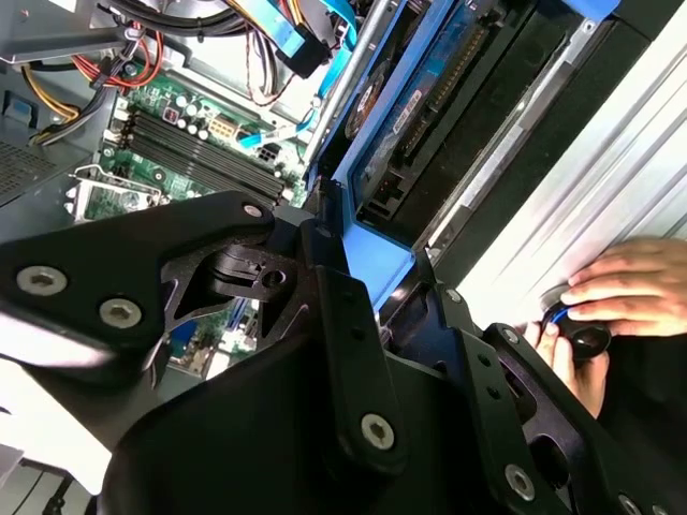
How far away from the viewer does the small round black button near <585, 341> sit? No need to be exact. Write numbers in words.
forty-two centimetres
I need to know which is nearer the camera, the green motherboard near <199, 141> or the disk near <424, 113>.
the disk
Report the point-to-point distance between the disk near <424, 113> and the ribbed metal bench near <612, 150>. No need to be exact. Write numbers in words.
thirty-two centimetres
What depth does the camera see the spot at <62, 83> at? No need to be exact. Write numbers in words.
thirty-four centimetres
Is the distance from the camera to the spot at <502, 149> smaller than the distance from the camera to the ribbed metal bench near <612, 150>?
yes
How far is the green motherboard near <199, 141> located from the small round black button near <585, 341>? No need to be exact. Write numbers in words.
forty-one centimetres
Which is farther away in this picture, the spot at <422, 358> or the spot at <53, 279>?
the spot at <422, 358>
